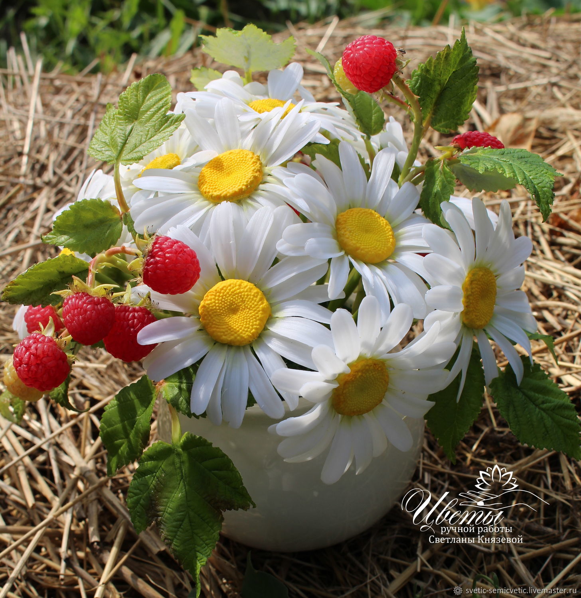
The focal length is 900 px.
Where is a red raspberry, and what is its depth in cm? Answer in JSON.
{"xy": [370, 63], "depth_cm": 35.3}
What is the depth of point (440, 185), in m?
0.362
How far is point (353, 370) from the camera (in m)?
0.340
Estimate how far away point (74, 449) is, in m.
0.515
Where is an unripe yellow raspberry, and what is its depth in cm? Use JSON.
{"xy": [343, 79], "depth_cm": 38.4}
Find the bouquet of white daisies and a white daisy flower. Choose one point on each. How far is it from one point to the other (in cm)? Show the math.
Bouquet of white daisies: at (291, 272), depth ≈ 35.0 cm
White daisy flower: at (239, 317), depth ≈ 34.7 cm
Difference across the image ≈ 2.6 cm
Depth difference = 35.0 - 34.7 = 0.3 cm
Straight-line distance = √(difference across the image² + depth difference²) = √(2.6² + 0.3²) = 2.6 cm
